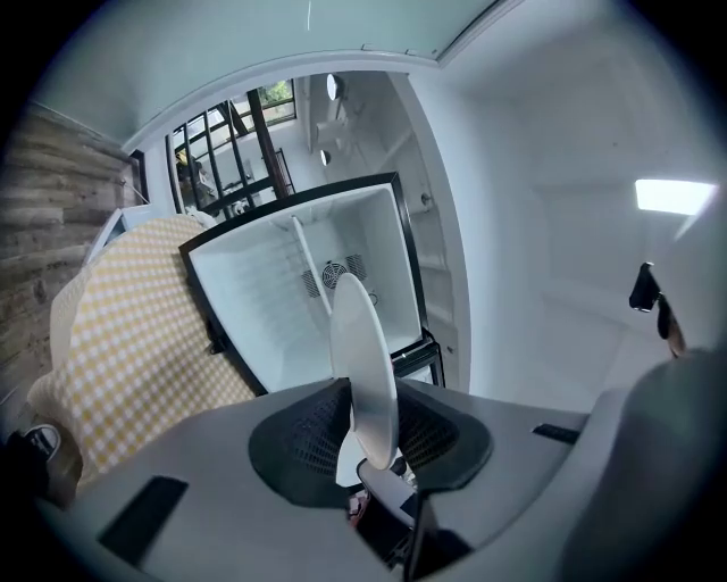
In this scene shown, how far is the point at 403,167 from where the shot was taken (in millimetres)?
2946

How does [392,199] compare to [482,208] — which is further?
[482,208]

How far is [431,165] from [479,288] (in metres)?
1.198

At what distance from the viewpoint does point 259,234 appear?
0.343 meters

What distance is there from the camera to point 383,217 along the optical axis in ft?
1.200

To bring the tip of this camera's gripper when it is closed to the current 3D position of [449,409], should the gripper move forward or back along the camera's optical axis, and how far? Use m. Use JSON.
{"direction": "back", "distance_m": 0.047}

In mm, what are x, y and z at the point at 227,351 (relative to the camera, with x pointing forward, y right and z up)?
(309, -303, -134)

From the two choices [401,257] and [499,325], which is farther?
[499,325]

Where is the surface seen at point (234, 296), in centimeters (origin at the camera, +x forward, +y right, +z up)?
(36.3, -31.9, -1.2)

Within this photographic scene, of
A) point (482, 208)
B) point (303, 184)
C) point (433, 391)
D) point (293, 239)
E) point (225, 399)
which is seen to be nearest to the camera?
point (433, 391)

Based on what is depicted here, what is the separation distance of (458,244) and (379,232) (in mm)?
1224

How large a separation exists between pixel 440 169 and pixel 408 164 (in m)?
2.221

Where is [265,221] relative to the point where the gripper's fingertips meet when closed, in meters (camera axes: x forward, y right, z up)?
(0.155, -0.182, 0.177)

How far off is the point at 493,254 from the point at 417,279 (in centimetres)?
161.8

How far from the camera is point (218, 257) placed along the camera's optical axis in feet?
1.044

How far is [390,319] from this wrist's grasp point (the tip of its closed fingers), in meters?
0.422

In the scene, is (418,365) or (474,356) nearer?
(418,365)

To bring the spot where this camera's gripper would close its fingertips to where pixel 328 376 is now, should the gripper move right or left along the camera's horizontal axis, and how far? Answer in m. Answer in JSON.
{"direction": "left", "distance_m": 0.093}

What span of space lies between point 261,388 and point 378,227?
1.613 feet

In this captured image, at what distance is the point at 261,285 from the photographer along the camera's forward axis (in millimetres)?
469

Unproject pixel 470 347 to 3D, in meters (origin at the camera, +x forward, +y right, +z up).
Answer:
(1.637, 1.155, -0.608)

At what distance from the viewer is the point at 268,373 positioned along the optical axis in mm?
392

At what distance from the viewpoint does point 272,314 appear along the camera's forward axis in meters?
0.498

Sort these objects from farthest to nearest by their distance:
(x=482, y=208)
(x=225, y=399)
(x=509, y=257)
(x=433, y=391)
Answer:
(x=509, y=257), (x=482, y=208), (x=225, y=399), (x=433, y=391)

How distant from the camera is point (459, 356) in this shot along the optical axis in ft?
6.148

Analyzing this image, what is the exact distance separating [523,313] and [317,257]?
107.89 inches

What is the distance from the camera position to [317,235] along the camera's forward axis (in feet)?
1.566
